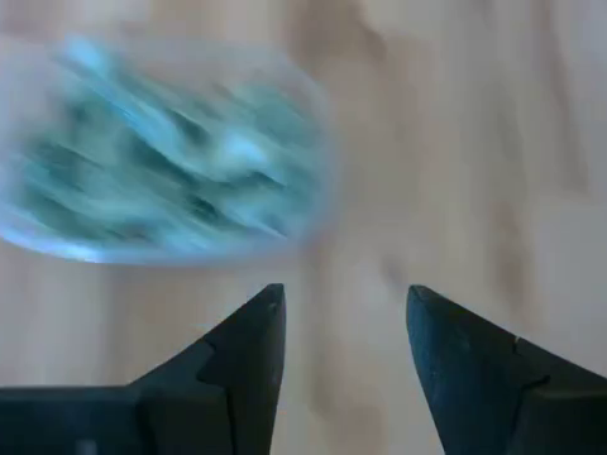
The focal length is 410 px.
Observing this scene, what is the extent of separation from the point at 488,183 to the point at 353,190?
8.1 centimetres

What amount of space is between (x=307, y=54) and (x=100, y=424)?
0.246 metres

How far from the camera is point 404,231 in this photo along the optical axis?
0.739 ft

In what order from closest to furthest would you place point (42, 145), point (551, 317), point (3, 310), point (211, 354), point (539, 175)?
point (211, 354) < point (42, 145) < point (3, 310) < point (551, 317) < point (539, 175)

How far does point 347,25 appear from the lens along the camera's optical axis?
256 millimetres

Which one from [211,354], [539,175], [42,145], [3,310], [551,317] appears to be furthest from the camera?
[539,175]

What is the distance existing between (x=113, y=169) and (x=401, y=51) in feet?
0.604

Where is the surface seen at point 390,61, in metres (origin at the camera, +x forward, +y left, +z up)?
(0.253, -0.054, 0.103)

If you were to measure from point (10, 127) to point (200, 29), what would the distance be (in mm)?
118

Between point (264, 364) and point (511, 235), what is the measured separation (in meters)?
0.200

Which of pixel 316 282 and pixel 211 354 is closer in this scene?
pixel 211 354

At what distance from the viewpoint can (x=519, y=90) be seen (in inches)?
10.06

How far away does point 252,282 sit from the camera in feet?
0.693

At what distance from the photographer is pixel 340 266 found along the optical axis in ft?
0.713

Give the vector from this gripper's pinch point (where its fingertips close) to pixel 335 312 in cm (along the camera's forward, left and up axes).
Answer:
(10.2, -0.5, -2.4)

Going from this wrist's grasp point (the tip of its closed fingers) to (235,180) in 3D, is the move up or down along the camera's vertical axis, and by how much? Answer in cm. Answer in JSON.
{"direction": "up", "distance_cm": 4.1}

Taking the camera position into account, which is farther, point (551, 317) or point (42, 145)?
point (551, 317)

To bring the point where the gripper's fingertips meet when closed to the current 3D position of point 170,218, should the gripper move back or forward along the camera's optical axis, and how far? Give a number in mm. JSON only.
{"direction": "forward", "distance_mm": 66}

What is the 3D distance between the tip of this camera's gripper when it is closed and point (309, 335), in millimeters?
104

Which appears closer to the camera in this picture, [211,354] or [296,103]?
[211,354]

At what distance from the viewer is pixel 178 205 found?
0.580ft

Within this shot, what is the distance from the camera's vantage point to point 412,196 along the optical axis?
231mm

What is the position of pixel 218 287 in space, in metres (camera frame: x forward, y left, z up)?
(0.209, 0.043, -0.031)

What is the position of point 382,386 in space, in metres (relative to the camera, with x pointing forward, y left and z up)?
(0.204, -0.040, -0.080)

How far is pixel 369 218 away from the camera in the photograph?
226mm

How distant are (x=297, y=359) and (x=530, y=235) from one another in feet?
0.489

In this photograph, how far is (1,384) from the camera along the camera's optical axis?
189 mm
